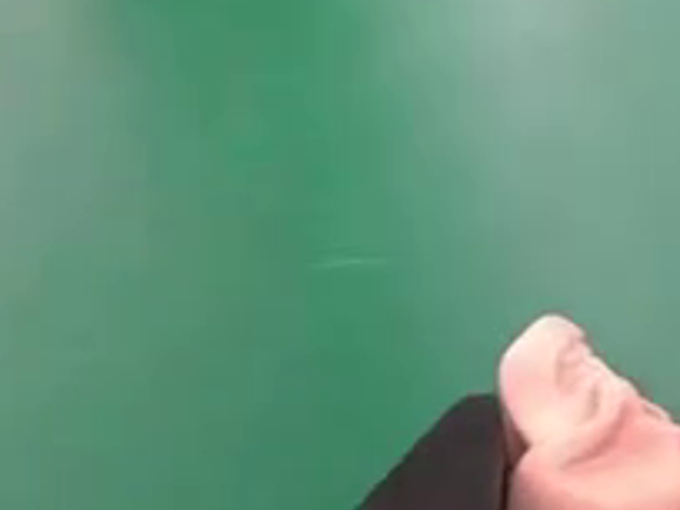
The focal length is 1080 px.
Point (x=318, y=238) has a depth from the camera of 6.6 inches.
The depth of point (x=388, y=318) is 6.1 inches.
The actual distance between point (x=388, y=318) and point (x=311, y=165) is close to 1.4 inches.
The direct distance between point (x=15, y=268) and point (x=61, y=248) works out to 0.3 inches.
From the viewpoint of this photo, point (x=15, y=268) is 6.9 inches away.
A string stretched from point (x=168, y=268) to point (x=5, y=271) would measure 1.0 inches.
